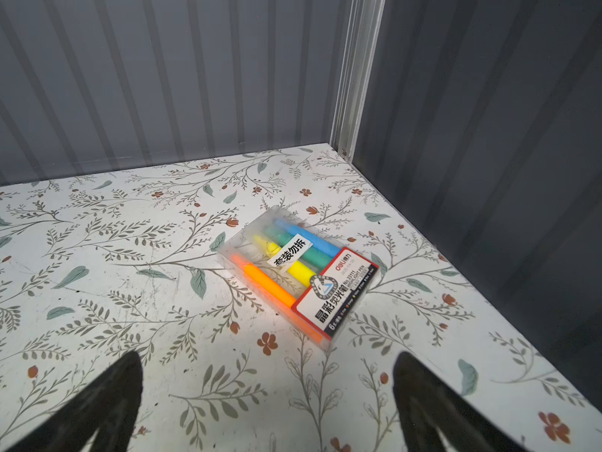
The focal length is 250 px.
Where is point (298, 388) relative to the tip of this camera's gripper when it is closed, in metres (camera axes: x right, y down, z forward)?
(0.010, 0.063, 0.095)

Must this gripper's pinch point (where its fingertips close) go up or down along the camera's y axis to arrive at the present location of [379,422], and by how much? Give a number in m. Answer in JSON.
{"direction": "down", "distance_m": 0.075}

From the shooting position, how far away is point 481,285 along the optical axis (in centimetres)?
32.3

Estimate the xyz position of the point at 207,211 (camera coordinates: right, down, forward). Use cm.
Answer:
(-12.5, -1.8, 32.2)

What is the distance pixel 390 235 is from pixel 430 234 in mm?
95

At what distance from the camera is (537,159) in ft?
0.824

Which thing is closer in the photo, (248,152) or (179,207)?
(179,207)

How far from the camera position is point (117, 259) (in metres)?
0.251

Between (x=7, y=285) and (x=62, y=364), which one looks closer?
(x=62, y=364)

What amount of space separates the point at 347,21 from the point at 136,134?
38.2cm

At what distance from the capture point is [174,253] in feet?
0.875

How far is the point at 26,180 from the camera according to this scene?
1.190ft

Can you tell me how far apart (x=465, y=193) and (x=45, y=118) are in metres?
0.579

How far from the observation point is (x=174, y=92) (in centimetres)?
37.3

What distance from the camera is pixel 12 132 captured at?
320 millimetres

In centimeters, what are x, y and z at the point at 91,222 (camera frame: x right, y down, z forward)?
(-26.4, -0.4, 28.7)

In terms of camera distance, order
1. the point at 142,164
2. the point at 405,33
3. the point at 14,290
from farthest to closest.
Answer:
the point at 142,164 > the point at 405,33 > the point at 14,290

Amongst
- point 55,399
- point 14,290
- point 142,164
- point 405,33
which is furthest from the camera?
point 142,164

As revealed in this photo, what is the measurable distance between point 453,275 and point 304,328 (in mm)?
168

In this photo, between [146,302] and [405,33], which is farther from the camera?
[405,33]

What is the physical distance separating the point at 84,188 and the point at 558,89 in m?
0.535

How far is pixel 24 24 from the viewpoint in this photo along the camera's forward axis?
0.873 ft

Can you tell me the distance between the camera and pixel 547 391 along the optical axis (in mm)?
211

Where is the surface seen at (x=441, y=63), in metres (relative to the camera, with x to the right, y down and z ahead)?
(0.161, -0.177, 0.315)

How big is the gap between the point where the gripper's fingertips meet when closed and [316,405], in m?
0.116

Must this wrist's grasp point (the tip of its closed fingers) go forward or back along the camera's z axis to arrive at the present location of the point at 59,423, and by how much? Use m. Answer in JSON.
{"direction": "back", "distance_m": 0.038}

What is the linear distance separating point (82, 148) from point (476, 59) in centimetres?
54.2
